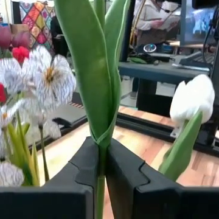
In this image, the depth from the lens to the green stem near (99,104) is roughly 91 millimeters.
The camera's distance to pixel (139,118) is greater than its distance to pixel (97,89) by 649 millimeters.
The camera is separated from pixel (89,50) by 86 millimeters.
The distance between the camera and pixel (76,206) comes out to 35 millimeters.
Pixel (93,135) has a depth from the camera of 96 millimeters.
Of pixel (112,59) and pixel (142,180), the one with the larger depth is pixel (112,59).
